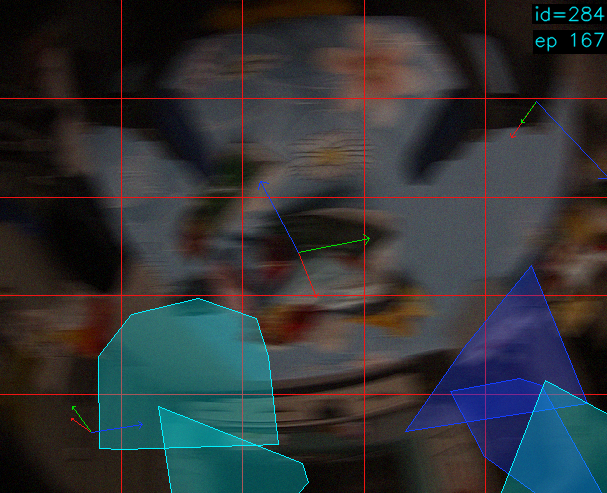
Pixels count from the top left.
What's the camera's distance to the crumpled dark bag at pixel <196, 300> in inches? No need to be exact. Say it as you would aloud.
Eleven inches

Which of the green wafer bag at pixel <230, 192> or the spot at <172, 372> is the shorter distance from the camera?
The green wafer bag at pixel <230, 192>

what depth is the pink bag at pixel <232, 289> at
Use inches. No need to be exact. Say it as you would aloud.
Ten inches

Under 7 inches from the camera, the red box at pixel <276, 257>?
No

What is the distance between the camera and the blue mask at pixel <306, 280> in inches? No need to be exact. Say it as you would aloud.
Nine inches

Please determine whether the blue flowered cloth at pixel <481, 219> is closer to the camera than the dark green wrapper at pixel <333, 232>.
No

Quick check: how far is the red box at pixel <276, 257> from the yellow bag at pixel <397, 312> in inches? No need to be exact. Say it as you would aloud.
Eight inches

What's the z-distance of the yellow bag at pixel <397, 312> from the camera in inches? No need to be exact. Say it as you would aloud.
Twelve inches

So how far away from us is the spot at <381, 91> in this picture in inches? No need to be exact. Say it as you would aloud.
Seven inches

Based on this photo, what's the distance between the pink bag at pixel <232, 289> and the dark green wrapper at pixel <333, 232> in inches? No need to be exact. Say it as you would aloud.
Five inches

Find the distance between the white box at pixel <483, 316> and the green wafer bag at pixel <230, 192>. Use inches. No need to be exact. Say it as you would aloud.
Twenty inches

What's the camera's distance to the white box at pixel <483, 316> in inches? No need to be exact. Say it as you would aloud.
Fifteen inches

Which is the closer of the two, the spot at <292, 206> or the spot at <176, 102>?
The spot at <176, 102>

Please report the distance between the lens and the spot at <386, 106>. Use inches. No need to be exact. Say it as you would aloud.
Eight inches

